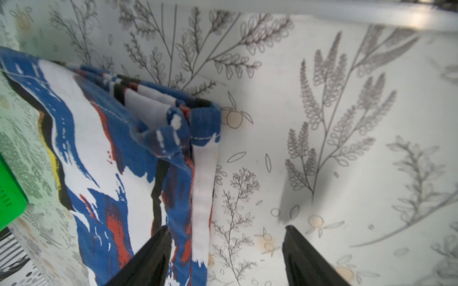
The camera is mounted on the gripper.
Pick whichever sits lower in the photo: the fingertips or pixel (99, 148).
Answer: In the photo, the fingertips appear lower than pixel (99, 148).
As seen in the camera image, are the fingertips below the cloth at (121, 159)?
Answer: Yes.
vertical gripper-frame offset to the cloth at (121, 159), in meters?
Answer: To bring the jaws onto the cloth at (121, 159) vertically in the wrist view, the gripper should travel 0.025 metres up.
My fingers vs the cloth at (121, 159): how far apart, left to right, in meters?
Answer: For the fingers to line up with the cloth at (121, 159), the hand should shift 0.078 metres left.
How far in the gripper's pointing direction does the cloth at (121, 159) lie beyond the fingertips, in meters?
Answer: Along where the gripper points, the separation between its tips and the cloth at (121, 159) is 0.037 metres.
